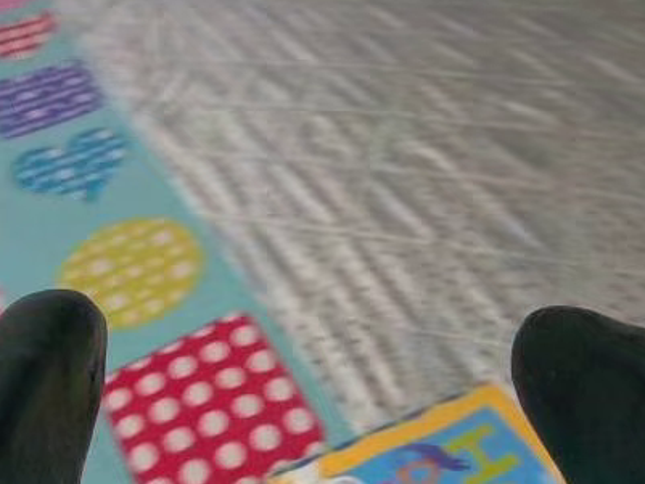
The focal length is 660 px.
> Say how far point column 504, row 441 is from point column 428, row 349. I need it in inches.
Estimated: 3.6 inches.
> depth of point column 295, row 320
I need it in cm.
Roughly 53.5 centimeters from the viewpoint.
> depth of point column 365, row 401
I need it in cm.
Maybe 47.9 centimeters.
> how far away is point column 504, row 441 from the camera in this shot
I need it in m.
Looks like 0.448 meters.
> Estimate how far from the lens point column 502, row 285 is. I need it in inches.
Maybe 22.0 inches.
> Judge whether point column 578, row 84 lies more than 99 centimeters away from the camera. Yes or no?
no
